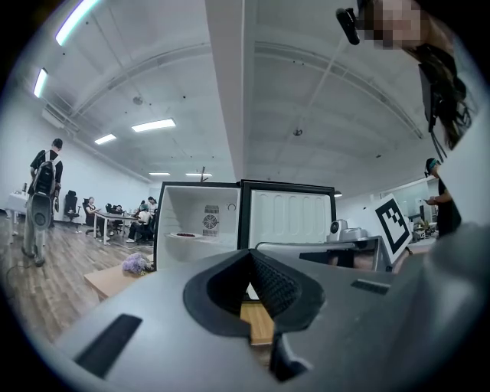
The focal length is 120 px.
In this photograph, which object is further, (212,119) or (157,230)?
(212,119)

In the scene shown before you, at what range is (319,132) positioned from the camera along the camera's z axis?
2775mm

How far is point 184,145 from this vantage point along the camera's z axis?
3743mm

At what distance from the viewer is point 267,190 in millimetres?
425

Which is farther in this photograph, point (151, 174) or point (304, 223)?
point (151, 174)

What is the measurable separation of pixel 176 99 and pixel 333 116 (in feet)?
12.87

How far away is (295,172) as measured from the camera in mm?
4740

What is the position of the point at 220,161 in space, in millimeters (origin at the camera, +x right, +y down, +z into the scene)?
(-1125, -1466, 4798)

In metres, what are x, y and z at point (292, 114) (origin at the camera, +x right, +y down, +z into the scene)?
(1.168, -2.009, 2.447)

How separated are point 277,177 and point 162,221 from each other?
511.5 cm

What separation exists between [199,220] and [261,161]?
13.351 ft

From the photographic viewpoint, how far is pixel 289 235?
397 millimetres

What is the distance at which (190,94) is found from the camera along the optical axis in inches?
78.21

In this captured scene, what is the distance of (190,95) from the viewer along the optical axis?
2004 mm

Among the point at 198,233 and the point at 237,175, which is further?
the point at 237,175

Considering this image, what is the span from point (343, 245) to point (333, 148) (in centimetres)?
457.6

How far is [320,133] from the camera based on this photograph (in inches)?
110.89

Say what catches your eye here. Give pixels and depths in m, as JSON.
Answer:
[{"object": "plate", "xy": [184, 234], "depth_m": 0.482}]
